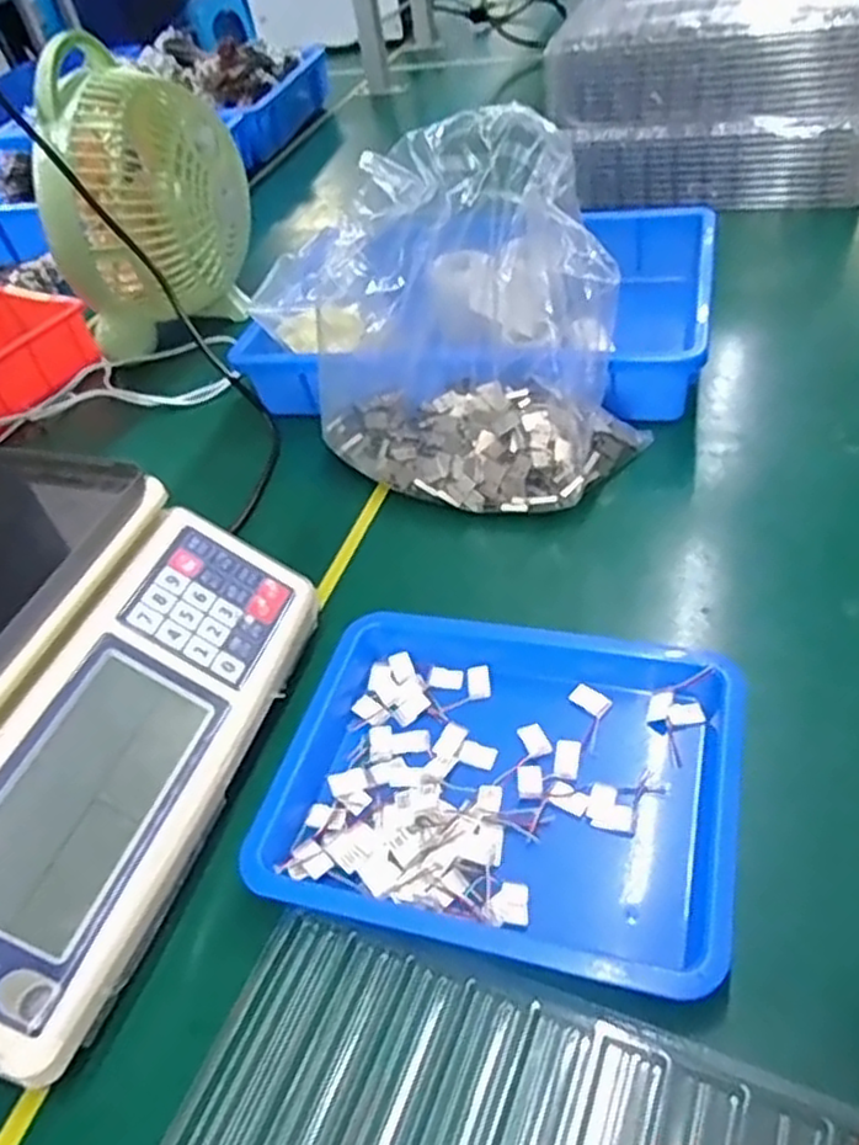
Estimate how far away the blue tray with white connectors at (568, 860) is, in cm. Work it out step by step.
Edge pixels: (243, 840), (731, 962)
Actual size ≈ 24.9 cm
Size in the image = √((731 − 243)² + (962 − 840)²) = 503 px
Focal length ≈ 830 px
Depth = focal length × actual size / size in the image = 830 × 24.9 / 503 = 41.1 cm
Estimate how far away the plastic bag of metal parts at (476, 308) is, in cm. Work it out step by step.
Edge pixels: (412, 130), (561, 510)
Actual size ≈ 25.9 cm
Size in the image = √((561 − 412)² + (510 − 130)²) = 408 px
Depth = focal length × actual size / size in the image = 830 × 25.9 / 408 = 52.7 cm
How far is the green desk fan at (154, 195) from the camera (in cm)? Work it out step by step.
Edge pixels: (43, 47), (152, 352)
Actual size ≈ 29.0 cm
Size in the image = √((152 − 43)² + (352 − 47)²) = 324 px
Depth = focal length × actual size / size in the image = 830 × 29.0 / 324 = 74.3 cm
